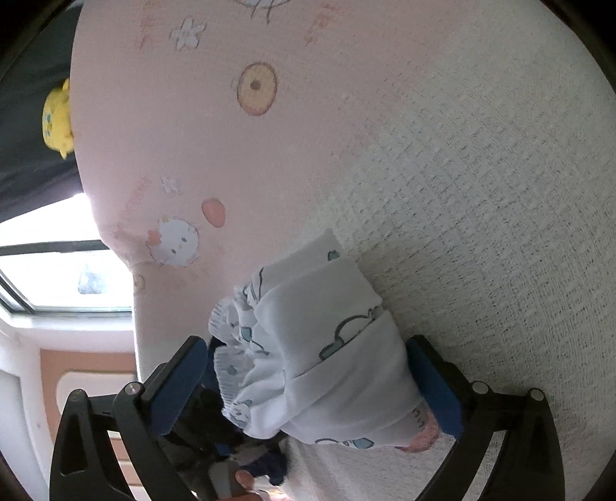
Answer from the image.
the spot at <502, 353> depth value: 71 mm
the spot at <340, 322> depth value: 98 mm
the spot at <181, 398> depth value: 78 mm
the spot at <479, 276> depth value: 84 mm
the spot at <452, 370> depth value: 73 mm
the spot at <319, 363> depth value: 88 mm
